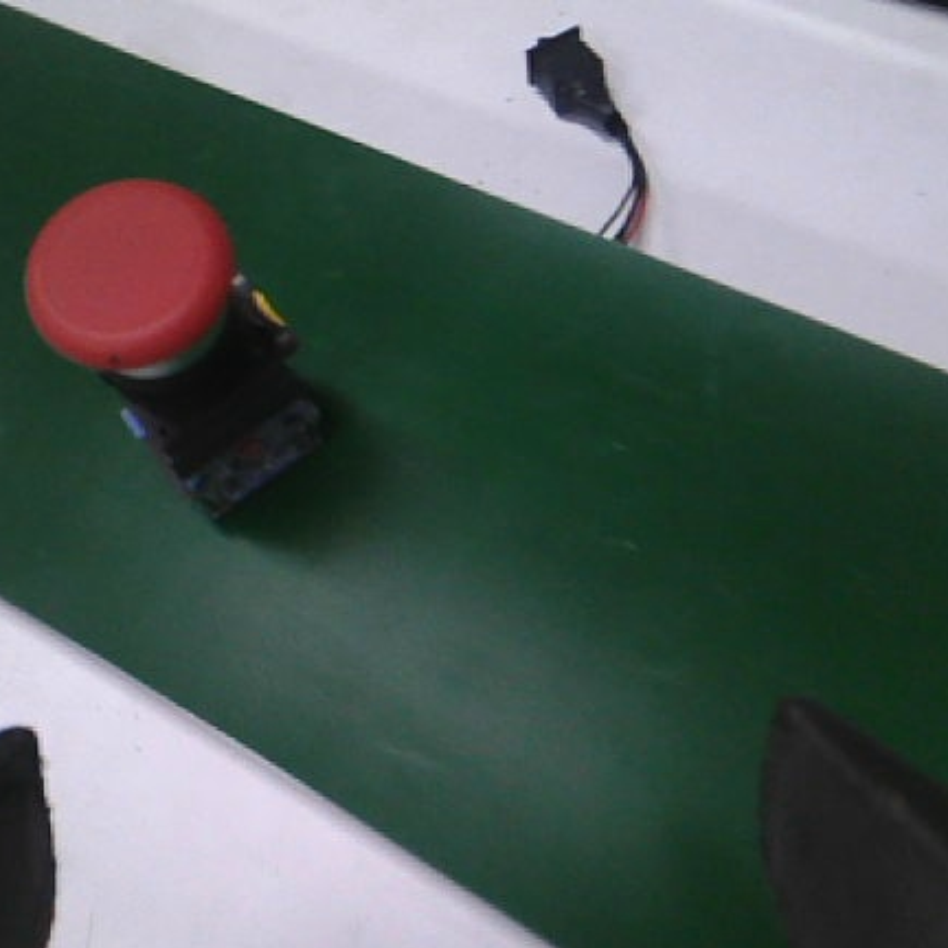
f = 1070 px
toward the red-capped button, the camera-relative depth direction for the small black connector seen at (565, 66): closer
To avoid the red-capped button, the gripper should sidestep right.
To place the small black connector at the red-capped button, the robot would have to move it horizontally to the left in the image.
Gripper direction (vertical, image) to get away from the red-capped button: down.
Along the image's vertical axis, the small black connector is displaced from the red-capped button in this direction: up.
